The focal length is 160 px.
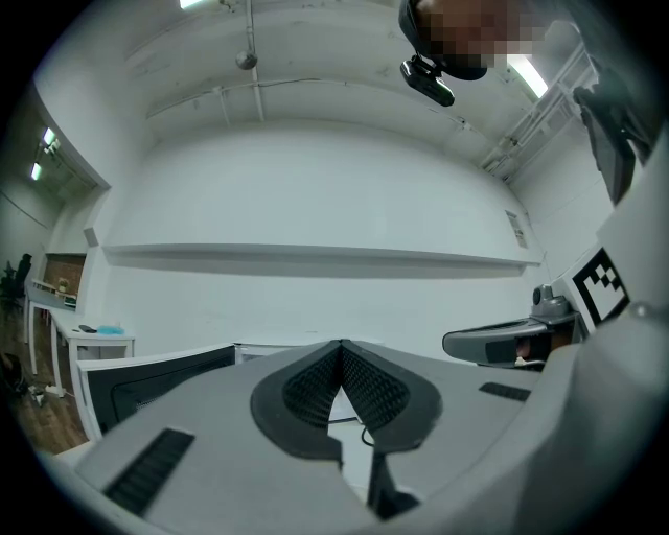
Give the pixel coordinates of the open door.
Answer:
(146, 381)

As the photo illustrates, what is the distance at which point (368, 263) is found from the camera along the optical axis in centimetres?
101.2

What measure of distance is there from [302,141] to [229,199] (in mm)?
781

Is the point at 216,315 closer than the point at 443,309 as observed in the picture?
Yes

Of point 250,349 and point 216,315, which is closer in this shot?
point 250,349

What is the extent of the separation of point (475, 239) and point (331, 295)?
1.253 metres

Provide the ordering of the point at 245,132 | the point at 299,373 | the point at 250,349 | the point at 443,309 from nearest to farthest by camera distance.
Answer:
the point at 299,373 < the point at 250,349 < the point at 443,309 < the point at 245,132

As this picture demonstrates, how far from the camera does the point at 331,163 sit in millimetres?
1053

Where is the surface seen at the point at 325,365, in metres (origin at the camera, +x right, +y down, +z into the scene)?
(-0.006, 0.060, 0.089)

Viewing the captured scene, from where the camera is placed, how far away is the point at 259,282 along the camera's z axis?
88.9 cm

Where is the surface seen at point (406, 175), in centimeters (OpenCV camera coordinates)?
(58.3, -77.1, 113.3)

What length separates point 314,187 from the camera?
0.961m

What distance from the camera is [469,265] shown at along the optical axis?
1131mm

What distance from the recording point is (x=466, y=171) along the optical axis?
1378 millimetres

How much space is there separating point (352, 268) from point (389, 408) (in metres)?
0.937

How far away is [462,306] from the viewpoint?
39.91 inches

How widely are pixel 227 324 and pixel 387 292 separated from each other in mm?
1000

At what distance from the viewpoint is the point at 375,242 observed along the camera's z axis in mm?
902
